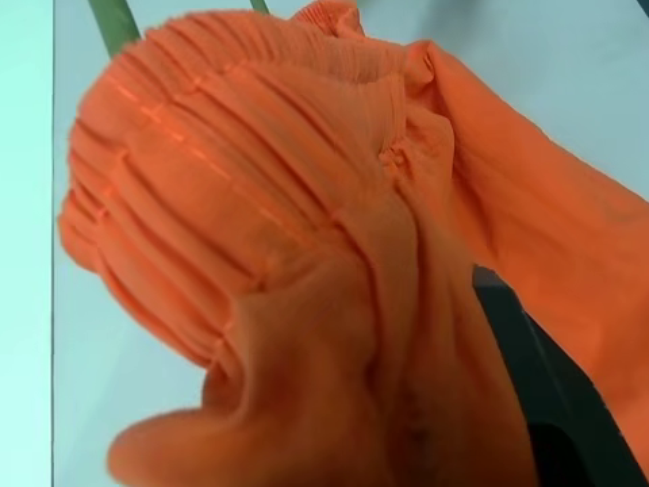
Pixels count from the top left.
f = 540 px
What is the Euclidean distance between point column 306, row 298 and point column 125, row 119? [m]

0.03 m

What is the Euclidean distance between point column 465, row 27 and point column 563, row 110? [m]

0.08 m

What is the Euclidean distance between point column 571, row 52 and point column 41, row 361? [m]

0.36 m

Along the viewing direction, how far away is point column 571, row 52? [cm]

30 cm

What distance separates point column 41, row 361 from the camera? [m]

0.32 m

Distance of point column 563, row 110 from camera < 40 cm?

yes

